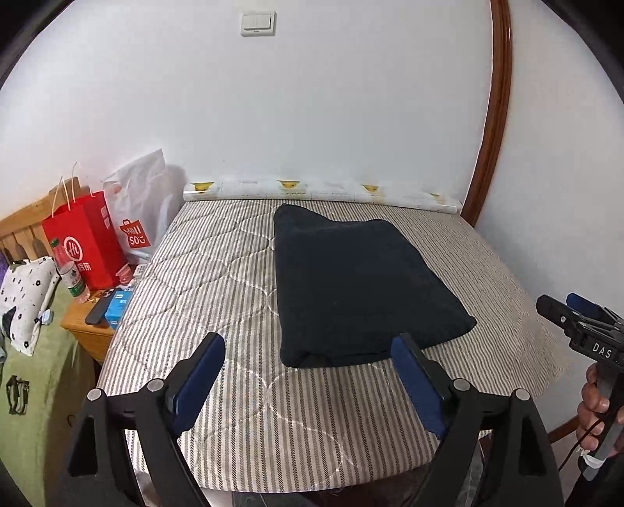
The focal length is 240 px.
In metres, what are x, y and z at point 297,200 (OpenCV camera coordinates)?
(-0.030, -0.182, 0.621)

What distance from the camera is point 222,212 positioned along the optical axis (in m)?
0.548

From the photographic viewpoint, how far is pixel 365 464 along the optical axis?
17.8cm

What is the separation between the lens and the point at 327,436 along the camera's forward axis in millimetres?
205

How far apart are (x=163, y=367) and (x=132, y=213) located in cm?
45.9

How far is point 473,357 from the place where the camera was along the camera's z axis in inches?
11.01

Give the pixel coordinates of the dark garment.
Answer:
(351, 289)

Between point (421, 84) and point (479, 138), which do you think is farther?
point (479, 138)

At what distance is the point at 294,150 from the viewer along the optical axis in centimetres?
58.8

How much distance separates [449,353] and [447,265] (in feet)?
0.800

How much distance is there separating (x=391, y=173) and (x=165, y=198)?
0.654 meters

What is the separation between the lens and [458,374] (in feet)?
0.852

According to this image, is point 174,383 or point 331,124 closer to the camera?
point 174,383

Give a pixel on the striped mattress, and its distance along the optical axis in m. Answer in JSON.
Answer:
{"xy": [218, 296], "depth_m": 0.349}

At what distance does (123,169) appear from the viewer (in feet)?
1.398

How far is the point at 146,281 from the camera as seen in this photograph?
35.2 cm

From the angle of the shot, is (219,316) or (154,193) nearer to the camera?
(219,316)

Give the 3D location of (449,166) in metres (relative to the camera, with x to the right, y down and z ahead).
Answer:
(0.457, -0.332, 0.626)

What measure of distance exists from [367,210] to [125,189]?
645mm
